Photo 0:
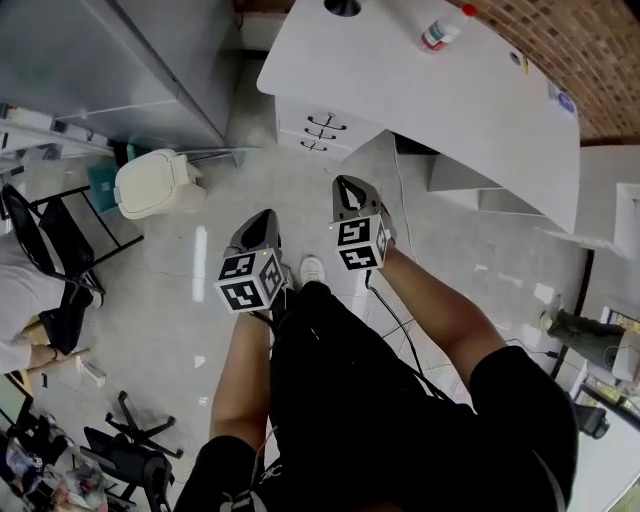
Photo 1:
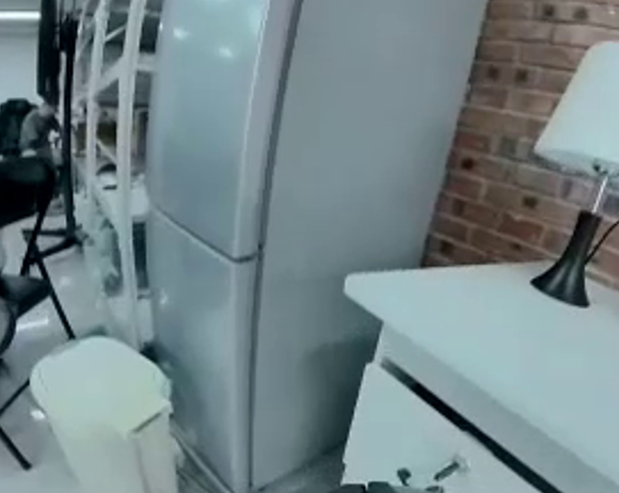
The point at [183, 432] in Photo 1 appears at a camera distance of 35.2 inches.
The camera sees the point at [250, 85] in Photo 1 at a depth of 18.0 inches.
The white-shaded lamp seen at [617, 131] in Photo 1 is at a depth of 12.0 inches.
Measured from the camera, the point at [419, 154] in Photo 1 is 29.0 inches away.
